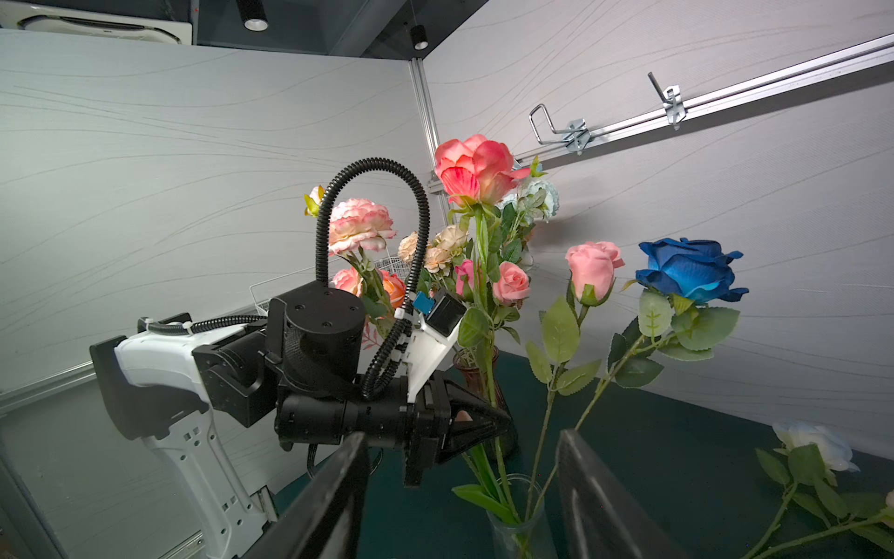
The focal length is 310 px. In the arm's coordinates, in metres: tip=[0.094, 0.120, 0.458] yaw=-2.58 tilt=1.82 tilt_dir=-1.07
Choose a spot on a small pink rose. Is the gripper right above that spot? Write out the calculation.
Small pink rose: at (594, 263)
Going straight down, the gripper lands: below the picture
Offset right in the picture ≈ 0.136 m
Offset up in the picture ≈ 0.220 m
Picture right, in the arm's axes = (cos(yaw), sin(yaw)) = (cos(-2.58), sin(-2.58)) = (-0.846, -0.533)
Picture up, in the arm's axes = (-sin(yaw), cos(yaw)) = (0.533, -0.846)
Move = offset right × picture right + offset up × picture up = 0.136 × (-0.846, -0.533) + 0.220 × (0.533, -0.846) = (0.002, -0.259) m
Target = tip + move = (0.094, 0.120) + (0.002, -0.259) = (0.096, -0.139) m
Distance to move = √(0.002² + (-0.259)²) = 0.259 m
Lined up (within 0.02 m)? 0.259 ≥ 0.02, so no
